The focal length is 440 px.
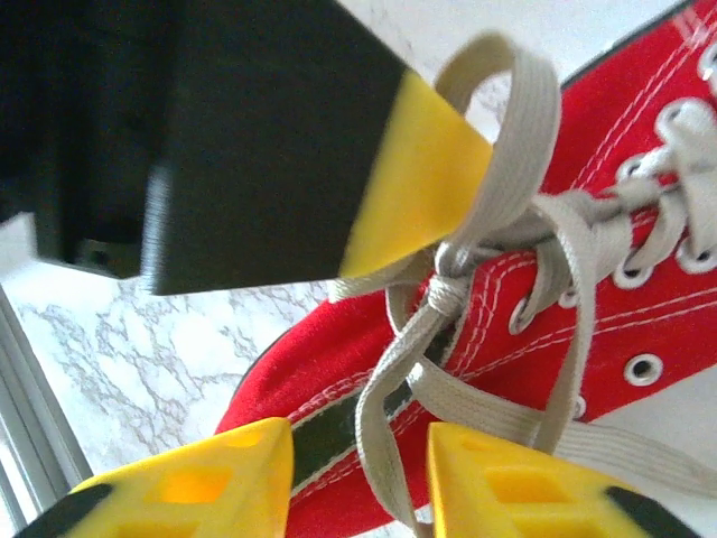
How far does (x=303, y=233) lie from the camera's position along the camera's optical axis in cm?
7.3

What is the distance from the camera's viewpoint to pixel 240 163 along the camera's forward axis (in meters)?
0.066

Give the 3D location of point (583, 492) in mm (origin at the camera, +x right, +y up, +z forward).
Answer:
(33, -32, 64)

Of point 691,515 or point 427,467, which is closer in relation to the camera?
point 427,467

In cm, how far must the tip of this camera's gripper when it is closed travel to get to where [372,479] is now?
1.1

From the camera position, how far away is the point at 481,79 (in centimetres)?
8.2

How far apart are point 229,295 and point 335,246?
124 millimetres

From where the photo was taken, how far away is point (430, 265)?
0.095 m

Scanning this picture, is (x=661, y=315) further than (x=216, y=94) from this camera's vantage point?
Yes

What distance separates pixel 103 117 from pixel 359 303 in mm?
75

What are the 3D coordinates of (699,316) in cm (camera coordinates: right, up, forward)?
(7.7, -1.0, 9.8)

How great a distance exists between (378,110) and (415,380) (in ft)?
0.188

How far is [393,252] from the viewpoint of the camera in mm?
77

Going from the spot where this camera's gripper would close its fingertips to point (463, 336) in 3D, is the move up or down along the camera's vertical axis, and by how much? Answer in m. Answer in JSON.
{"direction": "up", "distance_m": 0.023}

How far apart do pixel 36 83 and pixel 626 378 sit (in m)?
0.128

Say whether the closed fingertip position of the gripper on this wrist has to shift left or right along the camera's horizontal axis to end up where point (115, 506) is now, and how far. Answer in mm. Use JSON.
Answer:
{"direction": "left", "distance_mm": 34}

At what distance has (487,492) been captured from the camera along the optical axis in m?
0.063

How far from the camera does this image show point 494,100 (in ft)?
0.517

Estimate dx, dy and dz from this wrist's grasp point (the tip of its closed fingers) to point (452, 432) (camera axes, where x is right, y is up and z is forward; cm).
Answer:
(1.7, 0.6, -1.0)

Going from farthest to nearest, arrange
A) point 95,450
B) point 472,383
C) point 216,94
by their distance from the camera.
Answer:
1. point 95,450
2. point 472,383
3. point 216,94

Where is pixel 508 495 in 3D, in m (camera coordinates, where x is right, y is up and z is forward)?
(0.025, -0.037, 0.072)

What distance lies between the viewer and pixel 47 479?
0.213 metres

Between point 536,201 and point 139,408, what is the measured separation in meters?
0.189

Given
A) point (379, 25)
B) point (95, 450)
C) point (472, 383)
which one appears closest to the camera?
point (472, 383)

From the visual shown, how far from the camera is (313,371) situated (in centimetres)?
12.2

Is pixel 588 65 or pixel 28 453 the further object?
pixel 28 453

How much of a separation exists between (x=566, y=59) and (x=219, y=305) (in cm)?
16.2
